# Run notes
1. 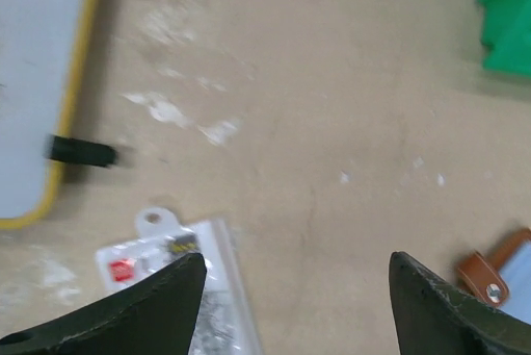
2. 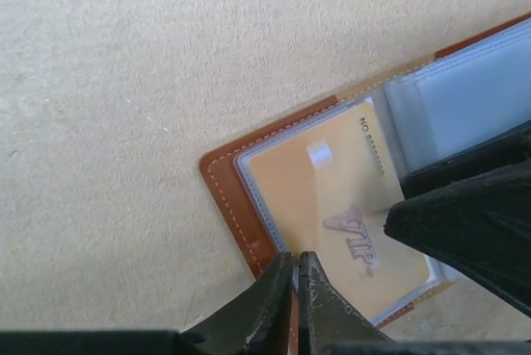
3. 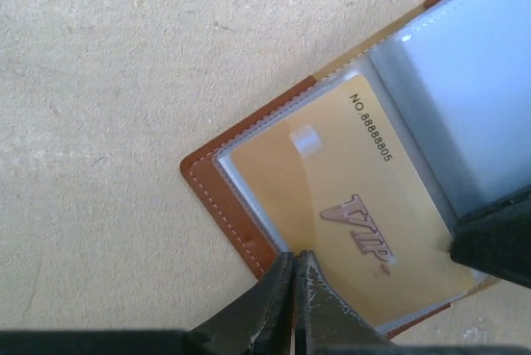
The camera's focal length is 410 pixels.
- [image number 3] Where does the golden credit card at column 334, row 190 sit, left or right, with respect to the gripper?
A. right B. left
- A
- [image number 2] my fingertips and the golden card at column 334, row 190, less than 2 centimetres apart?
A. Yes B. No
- B
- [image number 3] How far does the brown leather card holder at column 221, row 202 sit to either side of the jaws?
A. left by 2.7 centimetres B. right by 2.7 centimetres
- A
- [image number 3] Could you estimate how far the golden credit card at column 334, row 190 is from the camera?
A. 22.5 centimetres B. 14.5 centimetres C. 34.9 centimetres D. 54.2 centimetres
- B
